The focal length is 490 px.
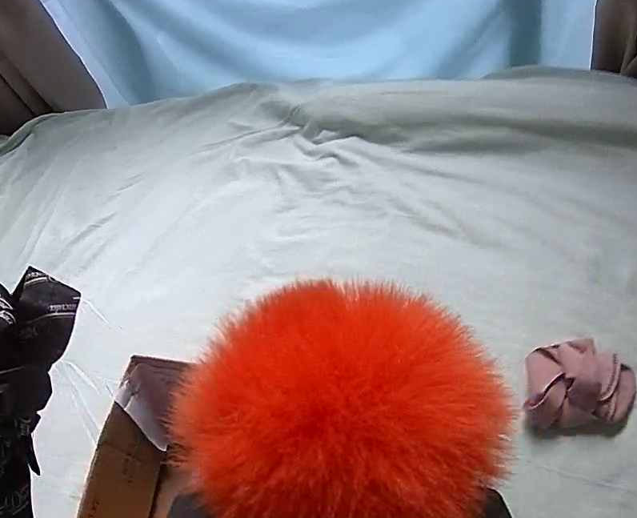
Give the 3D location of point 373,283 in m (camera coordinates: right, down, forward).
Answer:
(0.057, 0.025, 0.514)

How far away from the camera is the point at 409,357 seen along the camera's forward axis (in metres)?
0.083

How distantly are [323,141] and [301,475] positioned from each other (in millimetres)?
640

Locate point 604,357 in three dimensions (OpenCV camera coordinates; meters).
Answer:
(0.258, 0.082, 0.385)

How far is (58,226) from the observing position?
74.9 cm

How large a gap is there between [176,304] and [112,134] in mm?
482

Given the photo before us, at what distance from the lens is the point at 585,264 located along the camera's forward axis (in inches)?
18.35

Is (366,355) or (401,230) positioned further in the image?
(401,230)

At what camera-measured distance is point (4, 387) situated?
0.527ft

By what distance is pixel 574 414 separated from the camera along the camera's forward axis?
1.186 ft

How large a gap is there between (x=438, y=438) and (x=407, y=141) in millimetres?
602

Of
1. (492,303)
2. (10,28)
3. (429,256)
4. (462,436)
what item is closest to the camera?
(462,436)

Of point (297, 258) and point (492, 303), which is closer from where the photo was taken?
point (492, 303)

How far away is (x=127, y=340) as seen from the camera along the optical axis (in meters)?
0.552

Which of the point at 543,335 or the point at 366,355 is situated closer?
the point at 366,355

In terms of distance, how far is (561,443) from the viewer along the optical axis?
364 millimetres

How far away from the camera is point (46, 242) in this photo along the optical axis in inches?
28.85

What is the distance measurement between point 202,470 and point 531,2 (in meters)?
0.960

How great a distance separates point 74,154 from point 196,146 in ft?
1.022

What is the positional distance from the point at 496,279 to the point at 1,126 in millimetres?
1229

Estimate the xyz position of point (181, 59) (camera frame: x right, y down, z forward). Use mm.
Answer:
(-321, -476, 1066)

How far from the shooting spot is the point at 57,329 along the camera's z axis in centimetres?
17.9

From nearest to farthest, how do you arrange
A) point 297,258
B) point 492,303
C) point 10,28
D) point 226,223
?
point 492,303, point 297,258, point 226,223, point 10,28
